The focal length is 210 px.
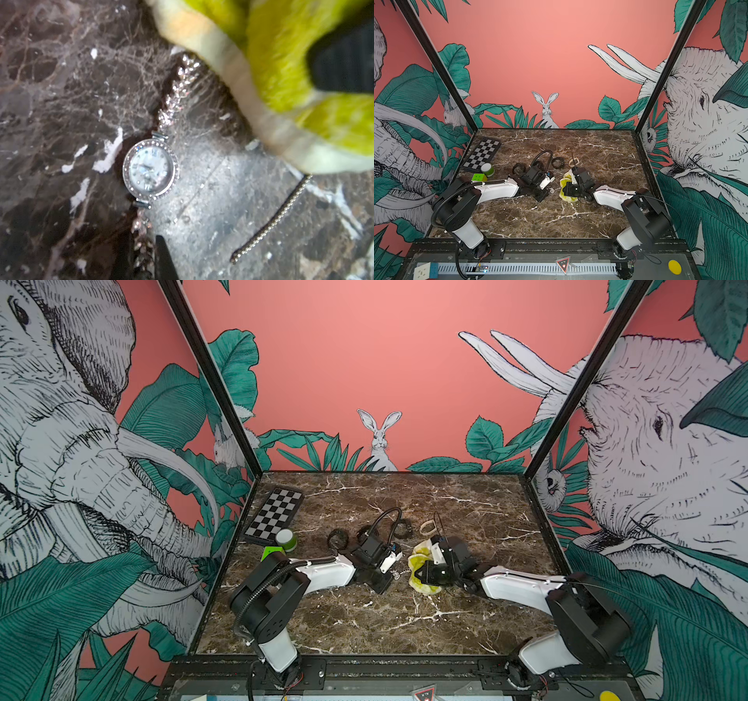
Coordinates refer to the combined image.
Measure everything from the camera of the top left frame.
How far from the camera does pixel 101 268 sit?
0.09 meters

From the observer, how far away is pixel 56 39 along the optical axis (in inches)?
3.24

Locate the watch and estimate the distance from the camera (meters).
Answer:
(151, 169), 0.098 meters

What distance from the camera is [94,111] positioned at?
3.54 inches

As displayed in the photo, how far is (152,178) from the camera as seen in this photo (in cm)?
9.9

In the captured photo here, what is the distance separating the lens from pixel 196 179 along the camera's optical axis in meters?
0.11

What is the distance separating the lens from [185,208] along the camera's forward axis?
4.27 inches

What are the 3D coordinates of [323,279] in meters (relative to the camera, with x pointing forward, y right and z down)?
(0.141, 0.073, 0.072)

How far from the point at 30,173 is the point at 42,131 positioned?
0.02 metres

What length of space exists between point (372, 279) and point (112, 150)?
0.553 ft

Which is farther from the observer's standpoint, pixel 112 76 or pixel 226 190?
pixel 226 190

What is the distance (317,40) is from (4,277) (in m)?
0.14

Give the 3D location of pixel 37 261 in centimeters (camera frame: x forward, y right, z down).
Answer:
(8.3, -6.4, 4.9)

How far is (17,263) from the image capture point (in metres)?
0.08

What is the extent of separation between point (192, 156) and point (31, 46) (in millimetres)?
87

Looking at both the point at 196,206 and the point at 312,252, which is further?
the point at 312,252

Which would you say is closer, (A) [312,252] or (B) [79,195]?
(B) [79,195]

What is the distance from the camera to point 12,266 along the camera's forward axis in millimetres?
79
